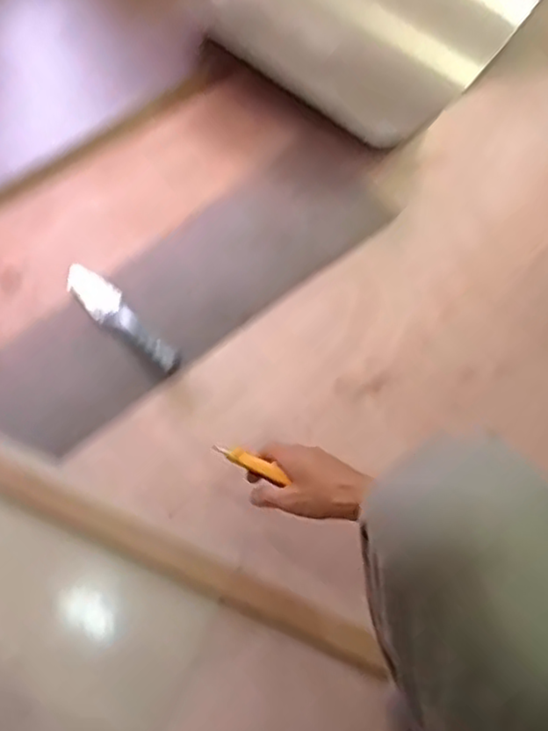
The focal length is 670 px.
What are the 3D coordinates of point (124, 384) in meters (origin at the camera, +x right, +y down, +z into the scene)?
(-0.191, 0.025, 0.849)

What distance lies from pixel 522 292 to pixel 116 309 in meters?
0.555

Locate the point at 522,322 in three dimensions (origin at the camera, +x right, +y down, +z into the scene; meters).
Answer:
(0.329, -0.051, 0.988)

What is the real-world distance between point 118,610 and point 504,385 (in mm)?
582

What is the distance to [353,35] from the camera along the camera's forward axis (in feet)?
3.512

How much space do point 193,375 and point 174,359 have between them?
1.47 inches

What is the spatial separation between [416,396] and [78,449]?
1.449 feet

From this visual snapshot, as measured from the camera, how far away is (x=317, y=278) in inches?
39.64

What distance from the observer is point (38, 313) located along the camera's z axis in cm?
89.2

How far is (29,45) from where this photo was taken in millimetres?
1165

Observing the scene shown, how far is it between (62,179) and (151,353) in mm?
341

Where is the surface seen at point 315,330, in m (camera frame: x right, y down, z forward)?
(0.052, -0.042, 0.947)

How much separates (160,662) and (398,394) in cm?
45.4

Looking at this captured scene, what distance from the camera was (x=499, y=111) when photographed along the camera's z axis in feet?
3.637

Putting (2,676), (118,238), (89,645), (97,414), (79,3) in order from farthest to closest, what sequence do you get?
(79,3) → (118,238) → (97,414) → (89,645) → (2,676)

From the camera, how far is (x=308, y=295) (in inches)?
38.88

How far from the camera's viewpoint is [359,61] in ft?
3.468

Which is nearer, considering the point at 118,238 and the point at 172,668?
the point at 172,668

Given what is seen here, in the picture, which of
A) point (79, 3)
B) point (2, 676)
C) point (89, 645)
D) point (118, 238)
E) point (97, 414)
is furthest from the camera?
point (79, 3)

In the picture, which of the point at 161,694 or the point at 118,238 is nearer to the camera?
the point at 161,694

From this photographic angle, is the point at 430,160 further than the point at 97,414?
Yes

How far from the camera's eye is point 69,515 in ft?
2.465

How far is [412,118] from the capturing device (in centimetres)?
106.9
